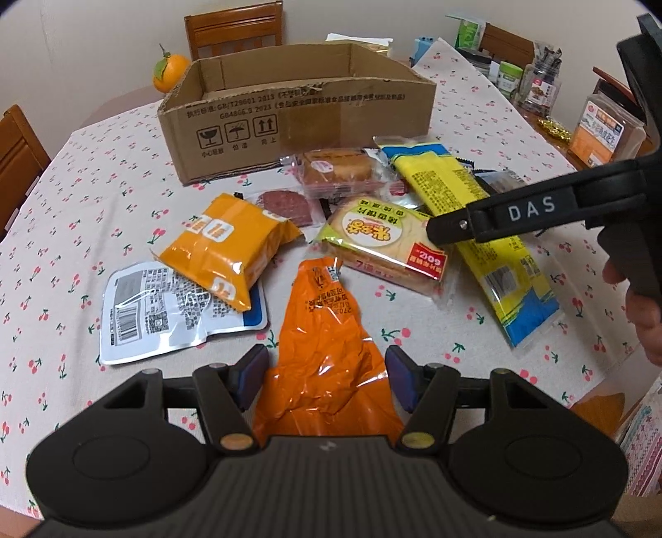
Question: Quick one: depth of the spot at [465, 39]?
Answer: 89.6 centimeters.

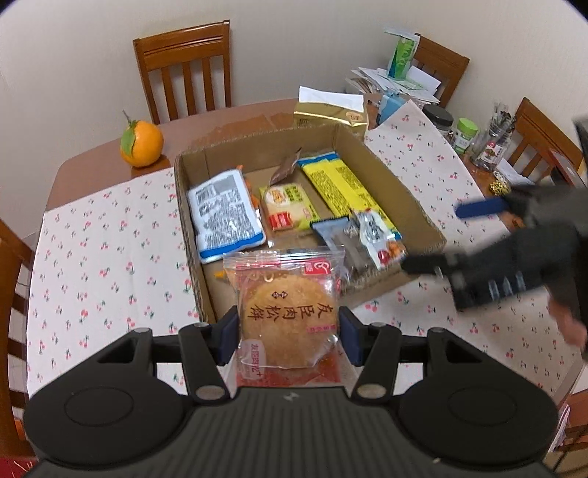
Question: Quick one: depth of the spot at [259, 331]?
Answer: 13.4 centimeters.

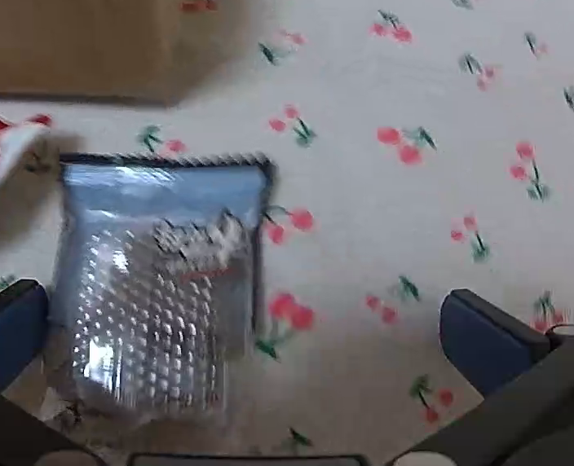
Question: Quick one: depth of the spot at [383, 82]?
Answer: 18.7 centimeters.

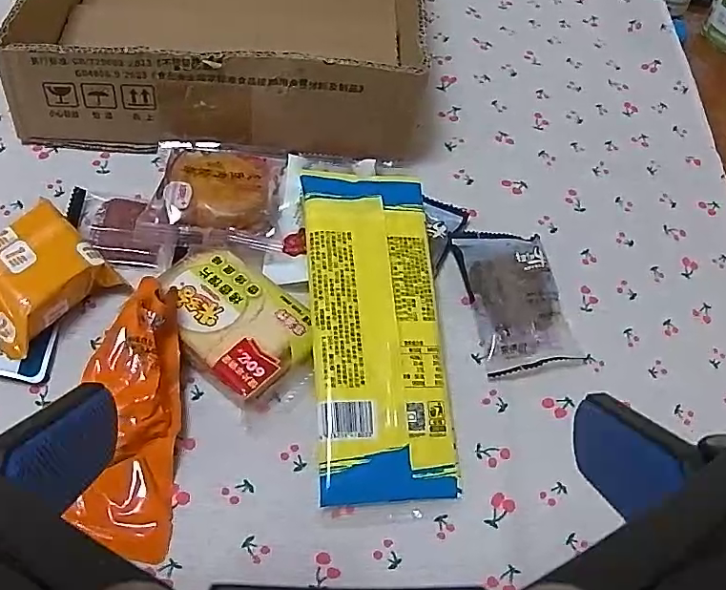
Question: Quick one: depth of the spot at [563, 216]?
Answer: 44.3 centimeters.

